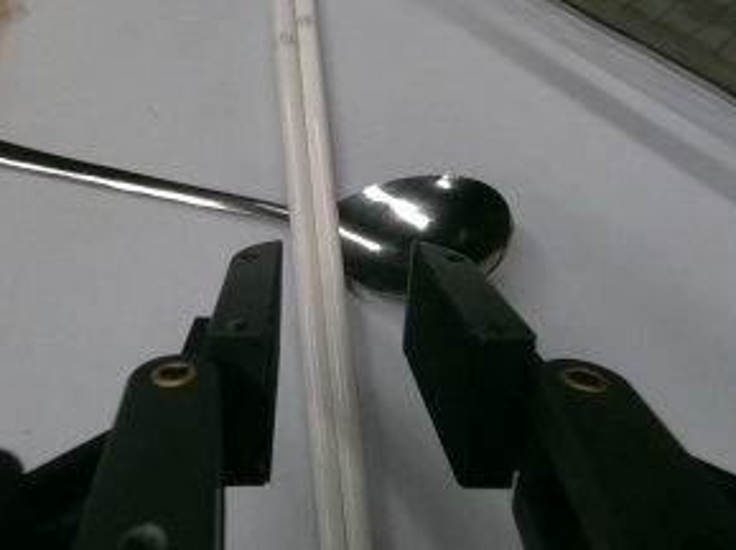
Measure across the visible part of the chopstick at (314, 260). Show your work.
Actual size ≈ 1.1 cm
Opposite edges: (297, 262), (340, 258)
Size in pixels = √((340 − 297)² + (262 − 258)²) = 43 px
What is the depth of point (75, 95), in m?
0.195
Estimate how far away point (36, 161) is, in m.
0.182
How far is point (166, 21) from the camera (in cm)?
20.8
